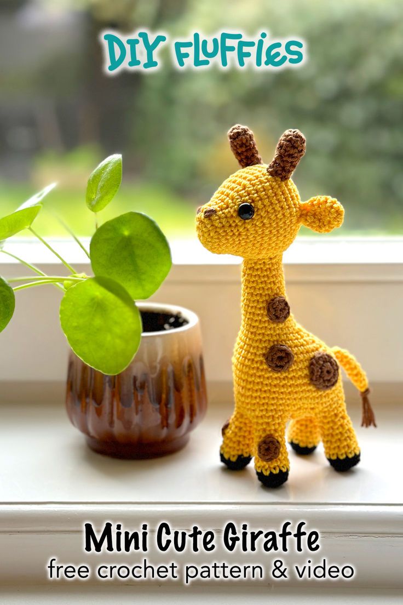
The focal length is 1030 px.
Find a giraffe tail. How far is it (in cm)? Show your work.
Pixel: (357, 382)
Opposite edges: (343, 348), (374, 426)
Span in the image = sqrt((374 - 343)^2 + (426 - 348)^2) = 84 px
Physical span ≈ 4.2 cm
Depth = focal length * physical span / span in the image = 1030 * 4.2 / 84 = 51.5 cm
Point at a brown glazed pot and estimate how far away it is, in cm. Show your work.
Pixel: (143, 393)
Opposite edges: (87, 443), (200, 341)
Span in the image = sqrt((200 - 87)^2 + (443 - 341)^2) = 152 px
Physical span ≈ 7.5 cm
Depth = focal length * physical span / span in the image = 1030 * 7.5 / 152 = 50.8 cm
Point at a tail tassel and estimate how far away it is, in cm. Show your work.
Pixel: (367, 411)
Opposite edges: (365, 389), (369, 426)
Span in the image = sqrt((369 - 365)^2 + (426 - 389)^2) = 37 px
Physical span ≈ 1.9 cm
Depth = focal length * physical span / span in the image = 1030 * 1.9 / 37 = 52.9 cm
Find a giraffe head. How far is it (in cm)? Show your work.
Pixel: (263, 202)
Opposite edges: (207, 248), (304, 152)
Span in the image = sqrt((304 - 207)^2 + (248 - 152)^2) = 136 px
Physical span ≈ 6.1 cm
Depth = focal length * physical span / span in the image = 1030 * 6.1 / 136 = 46.2 cm
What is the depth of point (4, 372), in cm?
59.3
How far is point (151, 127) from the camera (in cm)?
61.1
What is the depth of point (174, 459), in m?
0.522
